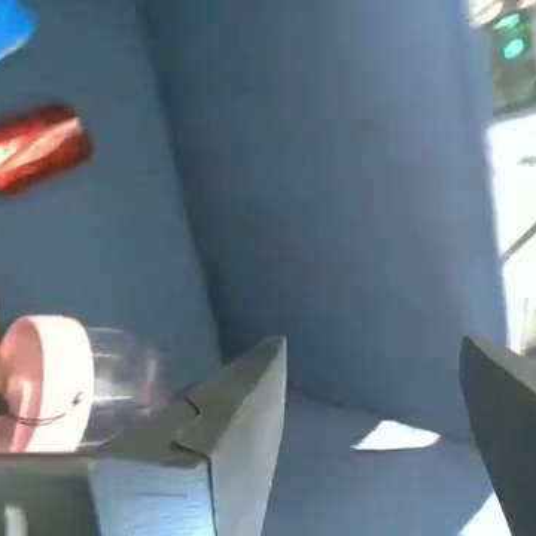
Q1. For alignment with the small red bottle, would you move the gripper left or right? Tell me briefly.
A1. Should be left.

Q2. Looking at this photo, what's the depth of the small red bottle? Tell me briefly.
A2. The camera is 0.306 m from the small red bottle.

